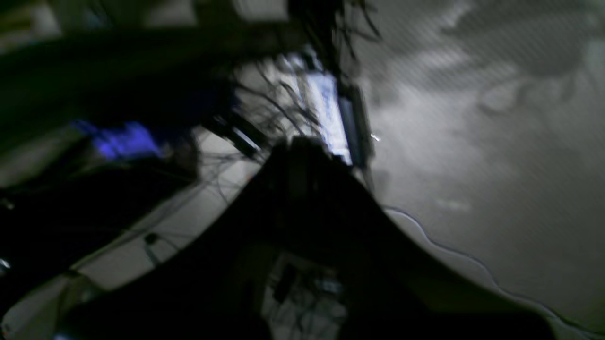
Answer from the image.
pixel [546, 165] to pixel [443, 59] dist (cm): 23.2
pixel [571, 217] to pixel [514, 57] dist (cm): 28.4
pixel [454, 68] to pixel [528, 69] dist (cm): 9.1
pixel [412, 123] depth (from camera) (cm): 44.2
pixel [571, 217] range from camera (cm): 41.8
depth of pixel [443, 59] (cm): 38.4
pixel [528, 69] z-depth (cm): 35.3
pixel [454, 68] depth (from camera) (cm): 38.3
